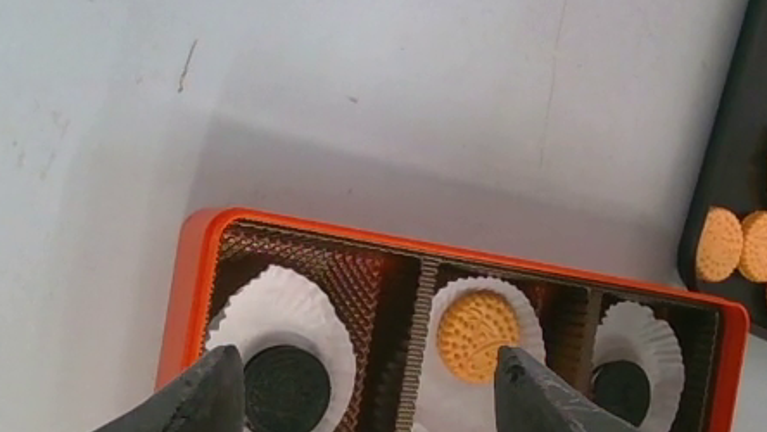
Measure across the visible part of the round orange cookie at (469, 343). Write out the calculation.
Actual size ≈ 4.9 cm
Edge pixels: (450, 370), (503, 297)
Size in pixels = √((503 − 450)² + (370 − 297)²) = 90 px
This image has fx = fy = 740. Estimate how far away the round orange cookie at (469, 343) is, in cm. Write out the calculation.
Distance = focal length × actual size ÷ size in pixels = 740 × 4.9 ÷ 90 = 40.3 cm
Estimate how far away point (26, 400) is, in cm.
32.0
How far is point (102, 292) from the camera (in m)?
0.330
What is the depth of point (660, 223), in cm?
47.5
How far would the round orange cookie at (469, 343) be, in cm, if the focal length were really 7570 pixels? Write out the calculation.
Distance = focal length × actual size ÷ size in pixels = 7570 × 4.9 ÷ 90 = 412.1 cm
